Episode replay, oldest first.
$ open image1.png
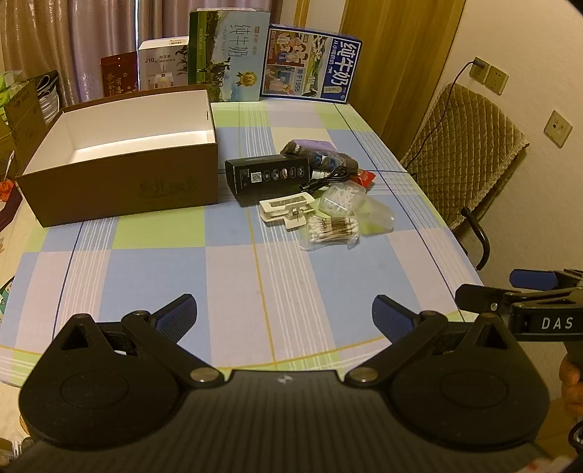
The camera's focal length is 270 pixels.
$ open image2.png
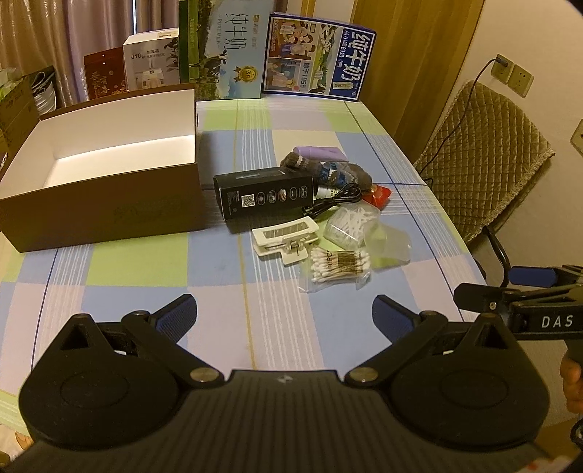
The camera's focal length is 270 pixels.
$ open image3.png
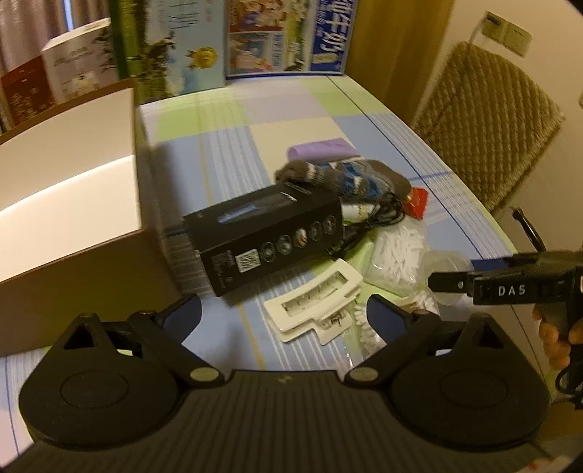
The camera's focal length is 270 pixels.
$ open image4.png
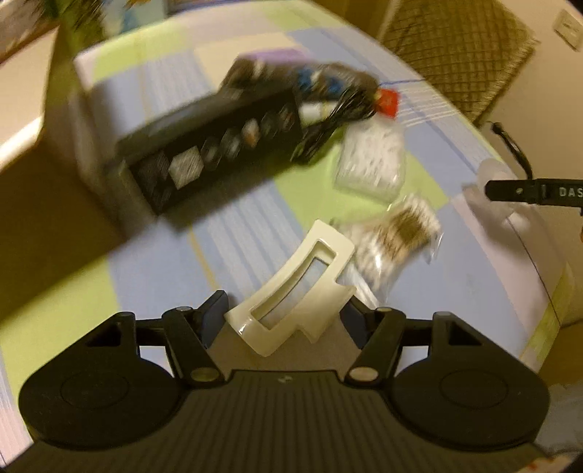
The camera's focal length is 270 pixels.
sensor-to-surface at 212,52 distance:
293 millimeters
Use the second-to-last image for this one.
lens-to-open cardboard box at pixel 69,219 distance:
260 millimeters
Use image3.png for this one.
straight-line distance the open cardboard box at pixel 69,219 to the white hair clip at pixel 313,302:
305 millimeters
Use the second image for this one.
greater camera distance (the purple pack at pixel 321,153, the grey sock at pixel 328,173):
the purple pack
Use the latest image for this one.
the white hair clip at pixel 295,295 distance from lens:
173 millimeters
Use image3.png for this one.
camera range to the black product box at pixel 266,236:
202 millimeters
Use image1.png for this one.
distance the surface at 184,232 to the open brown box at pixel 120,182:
125 millimeters
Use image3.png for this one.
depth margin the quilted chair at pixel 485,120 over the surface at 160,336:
519 millimeters
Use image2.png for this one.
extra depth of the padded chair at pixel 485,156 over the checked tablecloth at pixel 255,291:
370 millimeters
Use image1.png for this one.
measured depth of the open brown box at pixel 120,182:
339 millimeters
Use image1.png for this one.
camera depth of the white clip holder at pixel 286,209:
409 millimeters
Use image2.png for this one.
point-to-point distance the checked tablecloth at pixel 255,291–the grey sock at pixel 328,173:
207 millimeters
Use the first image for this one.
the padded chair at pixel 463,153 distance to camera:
795 millimeters
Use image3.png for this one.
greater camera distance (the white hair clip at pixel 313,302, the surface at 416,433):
the white hair clip at pixel 313,302
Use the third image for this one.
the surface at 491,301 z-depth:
142 millimeters
